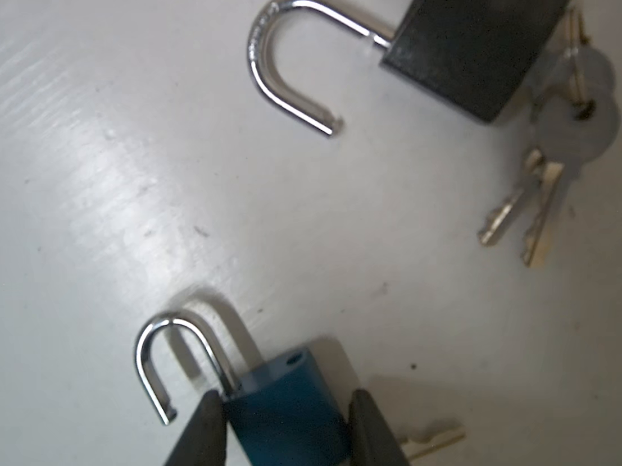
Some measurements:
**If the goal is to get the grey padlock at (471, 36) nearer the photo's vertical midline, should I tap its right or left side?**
right

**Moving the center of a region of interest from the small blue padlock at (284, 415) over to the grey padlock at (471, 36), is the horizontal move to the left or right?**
right

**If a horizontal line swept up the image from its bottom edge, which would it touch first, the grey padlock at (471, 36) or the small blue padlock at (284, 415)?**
the small blue padlock

